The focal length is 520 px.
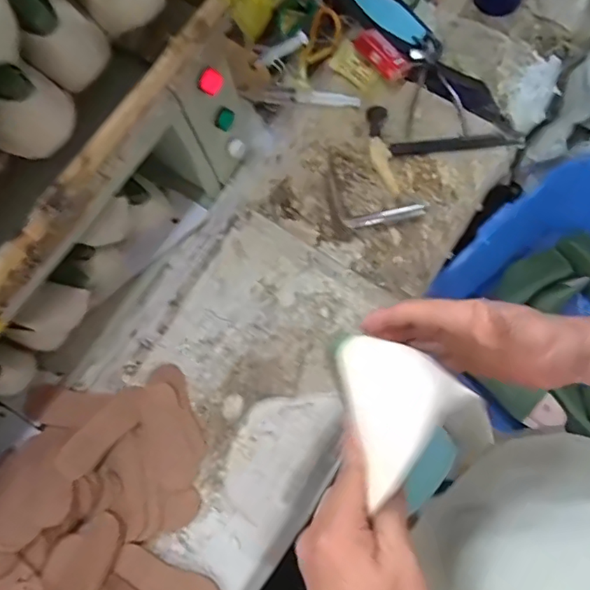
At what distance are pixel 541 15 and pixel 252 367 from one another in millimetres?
729

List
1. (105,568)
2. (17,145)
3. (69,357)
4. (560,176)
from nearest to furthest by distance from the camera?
(17,145) < (105,568) < (69,357) < (560,176)

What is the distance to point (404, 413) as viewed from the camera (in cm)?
30.1

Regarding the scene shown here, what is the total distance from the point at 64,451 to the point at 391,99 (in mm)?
692

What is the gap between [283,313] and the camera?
28.86 inches

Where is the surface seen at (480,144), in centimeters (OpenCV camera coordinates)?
(28.3, -22.9, 76.6)

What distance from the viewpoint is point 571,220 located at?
91.4 cm

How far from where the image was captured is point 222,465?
2.277 feet

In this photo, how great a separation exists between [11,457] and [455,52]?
87.4 centimetres

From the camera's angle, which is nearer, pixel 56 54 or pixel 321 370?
pixel 56 54

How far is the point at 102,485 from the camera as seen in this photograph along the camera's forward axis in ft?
2.232

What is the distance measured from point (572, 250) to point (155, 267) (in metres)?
0.740

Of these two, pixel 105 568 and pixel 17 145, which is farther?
pixel 105 568

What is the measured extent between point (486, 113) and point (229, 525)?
699 millimetres

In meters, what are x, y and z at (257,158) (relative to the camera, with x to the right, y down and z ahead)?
(-0.057, -0.211, 0.803)

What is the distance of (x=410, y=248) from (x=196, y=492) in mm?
446

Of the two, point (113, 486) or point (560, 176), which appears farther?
point (560, 176)

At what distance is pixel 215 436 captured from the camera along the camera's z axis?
0.703 meters

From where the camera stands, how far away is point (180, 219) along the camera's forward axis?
0.793 metres

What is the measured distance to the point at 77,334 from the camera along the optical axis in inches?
30.22

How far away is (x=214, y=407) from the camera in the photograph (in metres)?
0.714

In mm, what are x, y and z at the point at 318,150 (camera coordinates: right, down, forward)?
(38, -223, 793)

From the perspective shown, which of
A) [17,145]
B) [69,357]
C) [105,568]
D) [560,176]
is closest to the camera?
[17,145]
